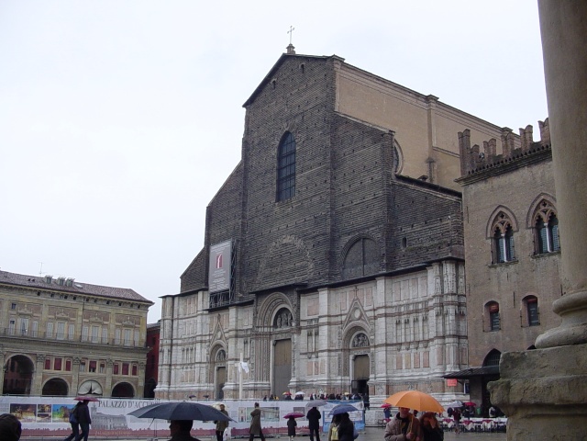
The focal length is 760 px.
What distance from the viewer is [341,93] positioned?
1692 inches

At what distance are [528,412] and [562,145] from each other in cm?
198

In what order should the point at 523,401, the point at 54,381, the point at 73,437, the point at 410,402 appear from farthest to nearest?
1. the point at 54,381
2. the point at 73,437
3. the point at 410,402
4. the point at 523,401

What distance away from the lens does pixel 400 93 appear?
150ft

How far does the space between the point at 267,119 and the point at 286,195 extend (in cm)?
572

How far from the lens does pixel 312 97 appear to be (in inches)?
1730

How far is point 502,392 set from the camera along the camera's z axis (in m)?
5.66

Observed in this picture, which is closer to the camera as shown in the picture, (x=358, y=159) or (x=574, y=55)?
(x=574, y=55)

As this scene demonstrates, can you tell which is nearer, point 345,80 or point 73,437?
point 73,437

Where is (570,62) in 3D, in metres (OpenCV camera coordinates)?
(2.07, -1.19, 5.68)

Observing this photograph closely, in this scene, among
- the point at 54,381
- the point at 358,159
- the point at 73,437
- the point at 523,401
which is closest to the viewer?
the point at 523,401

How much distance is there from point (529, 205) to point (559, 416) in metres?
25.6

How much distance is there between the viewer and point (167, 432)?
26734mm

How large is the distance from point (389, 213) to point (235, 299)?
12.9 m

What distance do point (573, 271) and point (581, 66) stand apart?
1.52 meters

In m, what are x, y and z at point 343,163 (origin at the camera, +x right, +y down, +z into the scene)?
(2.72, -3.07, 41.19)

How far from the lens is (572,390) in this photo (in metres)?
5.15

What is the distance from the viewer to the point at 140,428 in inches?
1020

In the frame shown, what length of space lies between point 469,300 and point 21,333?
138 ft

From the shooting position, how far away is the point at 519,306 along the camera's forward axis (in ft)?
96.5

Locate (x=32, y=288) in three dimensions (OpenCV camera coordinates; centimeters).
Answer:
(-2145, 562, 6225)

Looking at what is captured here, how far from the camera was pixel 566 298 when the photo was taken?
5.47 metres

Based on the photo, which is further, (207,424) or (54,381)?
(54,381)
